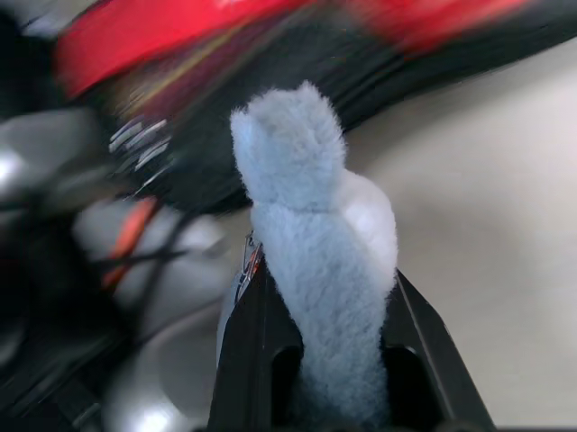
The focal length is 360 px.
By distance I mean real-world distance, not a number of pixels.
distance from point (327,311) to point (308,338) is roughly 0.6 centimeters
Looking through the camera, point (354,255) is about 6.1 centimeters away.
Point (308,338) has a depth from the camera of 6.1 centimeters.
